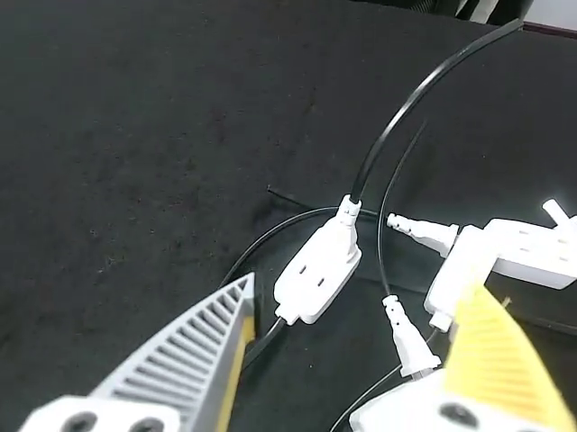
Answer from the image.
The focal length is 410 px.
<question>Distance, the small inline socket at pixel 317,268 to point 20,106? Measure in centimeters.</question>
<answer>It's about 25.8 centimeters.</answer>
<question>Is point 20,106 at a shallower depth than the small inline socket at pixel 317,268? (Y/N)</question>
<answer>N</answer>
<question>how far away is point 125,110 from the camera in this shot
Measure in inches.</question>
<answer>Looks like 12.2 inches.</answer>
